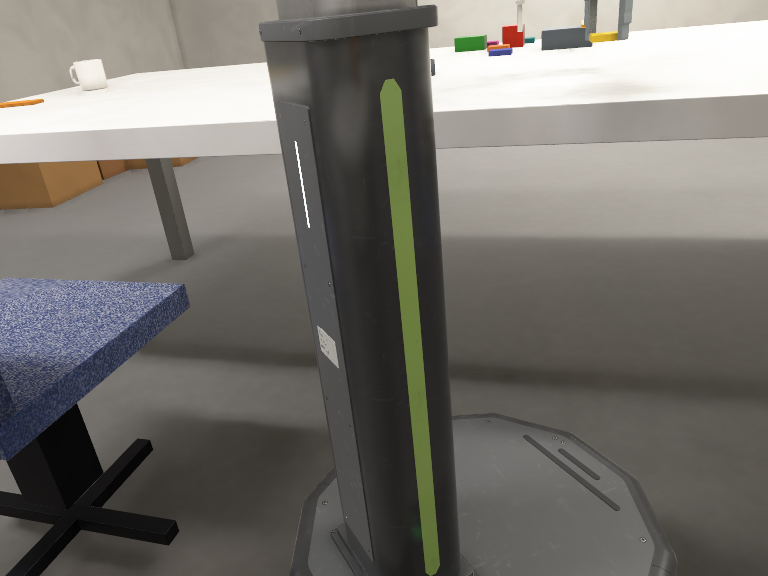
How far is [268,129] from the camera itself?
1060 mm

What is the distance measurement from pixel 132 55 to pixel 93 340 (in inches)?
221.51

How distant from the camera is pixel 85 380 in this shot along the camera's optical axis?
0.929 meters

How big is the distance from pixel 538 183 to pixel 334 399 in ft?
8.758

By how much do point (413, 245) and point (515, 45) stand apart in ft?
4.785

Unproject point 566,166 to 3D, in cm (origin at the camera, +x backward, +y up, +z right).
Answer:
(-334.9, 66.6, 100.1)

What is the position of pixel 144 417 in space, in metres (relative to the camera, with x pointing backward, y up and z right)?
(-1.608, -0.341, -0.630)

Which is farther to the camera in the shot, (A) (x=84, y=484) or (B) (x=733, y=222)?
(B) (x=733, y=222)

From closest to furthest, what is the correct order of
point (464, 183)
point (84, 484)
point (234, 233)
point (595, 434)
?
point (84, 484), point (595, 434), point (234, 233), point (464, 183)

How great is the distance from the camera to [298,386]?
5.469 feet

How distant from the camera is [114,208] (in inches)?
137.92

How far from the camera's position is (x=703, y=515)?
3.747 ft

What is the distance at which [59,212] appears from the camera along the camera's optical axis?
3.545m

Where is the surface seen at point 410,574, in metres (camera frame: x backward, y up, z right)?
(-0.704, -0.330, 0.031)

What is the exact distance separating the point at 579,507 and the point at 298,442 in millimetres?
766

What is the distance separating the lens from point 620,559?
2.537ft

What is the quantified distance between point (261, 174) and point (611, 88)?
3.135m

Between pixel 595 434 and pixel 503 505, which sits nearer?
pixel 503 505

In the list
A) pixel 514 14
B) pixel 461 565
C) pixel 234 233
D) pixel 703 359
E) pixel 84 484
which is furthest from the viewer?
pixel 514 14

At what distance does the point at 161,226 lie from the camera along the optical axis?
3.103 m

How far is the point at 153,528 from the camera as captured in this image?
1.143m

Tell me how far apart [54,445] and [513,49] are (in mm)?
1512
